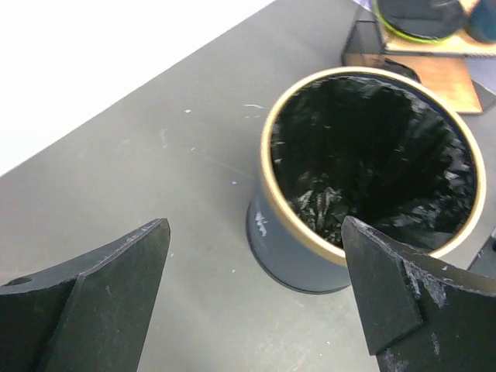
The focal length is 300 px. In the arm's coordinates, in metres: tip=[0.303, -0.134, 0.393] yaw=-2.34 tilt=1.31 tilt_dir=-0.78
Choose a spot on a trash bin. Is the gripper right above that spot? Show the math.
Trash bin: pixel (360, 142)
Spot straight below the gripper: (244, 297)
Gap right in the image: about 0.158 m
Gap up in the image: about 0.191 m
Image right, in the arm's axes = (cos(yaw), sin(yaw)) = (cos(-2.34), sin(-2.34)) = (-0.696, -0.718)
Image up, in the arm's axes = (-sin(yaw), cos(yaw)) = (0.718, -0.696)
Move = gap right * image right + gap up * image up = 0.158 * (-0.696, -0.718) + 0.191 * (0.718, -0.696) = (0.027, -0.246) m
Goal = tip + move = (0.303, -0.134) + (0.027, -0.246) = (0.330, -0.380) m
Distance to move = sqrt(0.027^2 + (-0.246)^2) = 0.247 m
Lined up (within 0.02 m)? 0.247 >= 0.02, so no
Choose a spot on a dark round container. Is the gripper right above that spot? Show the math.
Dark round container: pixel (302, 269)
Spot straight below the gripper: (244, 297)
Gap right in the image: about 0.073 m
Gap up in the image: about 0.023 m
Image right, in the arm's axes = (cos(yaw), sin(yaw)) = (cos(-2.34), sin(-2.34)) = (-0.696, -0.718)
Image up, in the arm's axes = (-sin(yaw), cos(yaw)) = (0.718, -0.696)
Move = gap right * image right + gap up * image up = 0.073 * (-0.696, -0.718) + 0.023 * (0.718, -0.696) = (-0.034, -0.068) m
Goal = tip + move = (0.303, -0.134) + (-0.034, -0.068) = (0.269, -0.202) m
Distance to move = sqrt((-0.034)^2 + (-0.068)^2) = 0.076 m
Lined up (within 0.02 m)? 0.076 >= 0.02, so no
